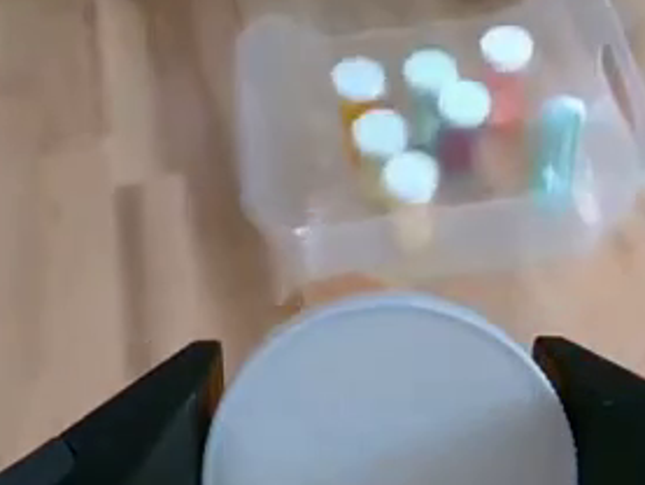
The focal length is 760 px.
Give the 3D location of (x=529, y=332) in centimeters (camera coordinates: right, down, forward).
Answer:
(10.7, 4.6, 38.9)

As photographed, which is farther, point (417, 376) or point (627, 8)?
point (627, 8)

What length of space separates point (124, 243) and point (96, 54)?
0.152 meters

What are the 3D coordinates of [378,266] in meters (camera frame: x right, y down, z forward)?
(0.030, 0.013, 0.408)

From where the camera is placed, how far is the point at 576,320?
0.391m

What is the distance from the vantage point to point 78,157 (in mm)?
475

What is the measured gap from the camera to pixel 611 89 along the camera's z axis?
1.480 feet

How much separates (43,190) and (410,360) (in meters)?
0.420

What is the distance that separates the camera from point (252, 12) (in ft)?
1.686

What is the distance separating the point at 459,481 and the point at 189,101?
0.423 m

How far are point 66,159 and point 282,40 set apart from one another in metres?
0.160

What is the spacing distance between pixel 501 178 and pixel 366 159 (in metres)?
0.097

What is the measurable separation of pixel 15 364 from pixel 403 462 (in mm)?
370

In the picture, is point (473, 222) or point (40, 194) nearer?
point (473, 222)

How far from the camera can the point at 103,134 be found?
0.480m

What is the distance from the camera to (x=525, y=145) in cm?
44.2

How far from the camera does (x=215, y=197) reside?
0.449m

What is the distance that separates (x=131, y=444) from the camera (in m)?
0.073

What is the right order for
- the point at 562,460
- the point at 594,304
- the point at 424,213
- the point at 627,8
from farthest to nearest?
the point at 627,8 > the point at 594,304 > the point at 424,213 > the point at 562,460

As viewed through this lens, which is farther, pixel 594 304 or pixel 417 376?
pixel 594 304

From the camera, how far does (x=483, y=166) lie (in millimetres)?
440

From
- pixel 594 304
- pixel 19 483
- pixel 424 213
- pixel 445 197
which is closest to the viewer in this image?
pixel 19 483

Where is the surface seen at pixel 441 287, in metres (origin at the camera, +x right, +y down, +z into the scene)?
(0.063, 0.024, 0.403)
